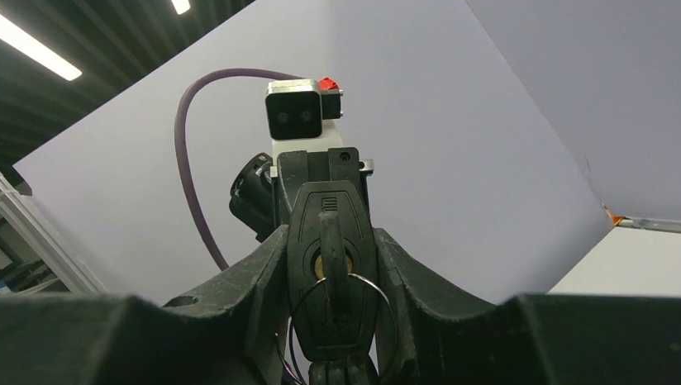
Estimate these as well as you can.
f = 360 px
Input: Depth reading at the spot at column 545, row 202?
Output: ~89.5 centimetres
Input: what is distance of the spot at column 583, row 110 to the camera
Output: ~79.2 centimetres
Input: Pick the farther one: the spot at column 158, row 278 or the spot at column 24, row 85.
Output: The spot at column 24, row 85
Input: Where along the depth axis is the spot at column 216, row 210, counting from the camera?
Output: ~70.7 centimetres
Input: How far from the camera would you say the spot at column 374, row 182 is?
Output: ~79.3 centimetres
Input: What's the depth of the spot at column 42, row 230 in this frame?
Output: ~63.2 centimetres
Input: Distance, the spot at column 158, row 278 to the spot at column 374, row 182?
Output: ~47.9 centimetres
